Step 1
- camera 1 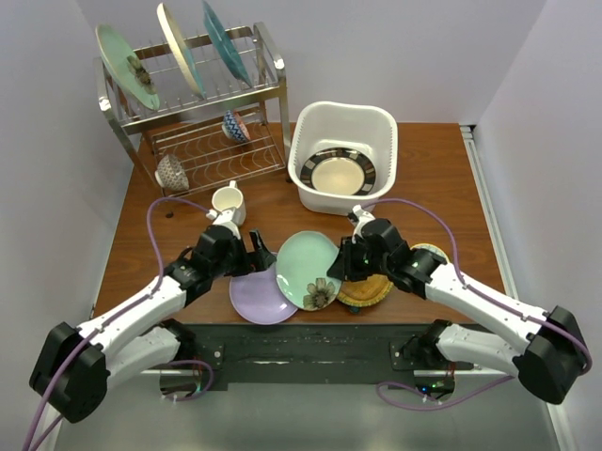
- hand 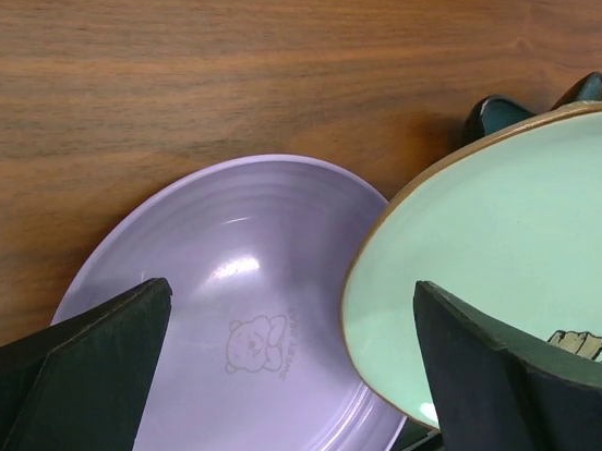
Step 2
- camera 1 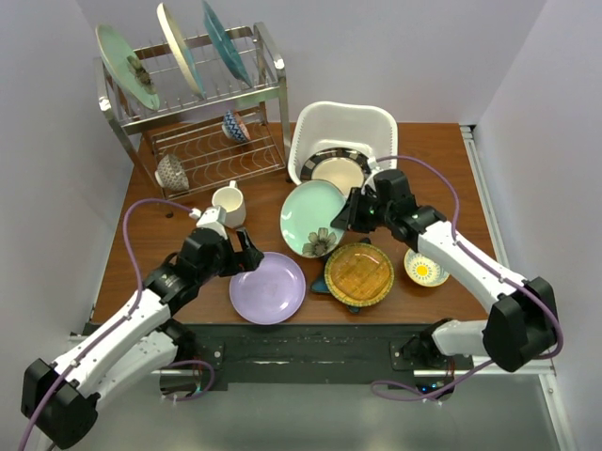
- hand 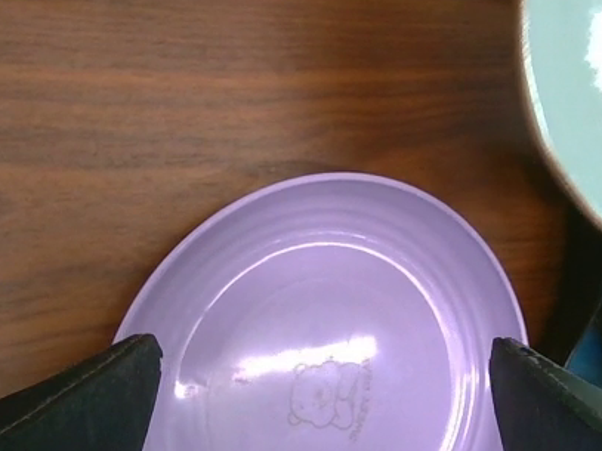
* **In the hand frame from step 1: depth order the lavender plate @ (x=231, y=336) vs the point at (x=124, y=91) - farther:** lavender plate @ (x=231, y=336)
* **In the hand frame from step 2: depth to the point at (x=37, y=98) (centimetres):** 21.9
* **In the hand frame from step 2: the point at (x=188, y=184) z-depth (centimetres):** 23.8
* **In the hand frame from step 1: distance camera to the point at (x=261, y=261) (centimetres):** 21.3
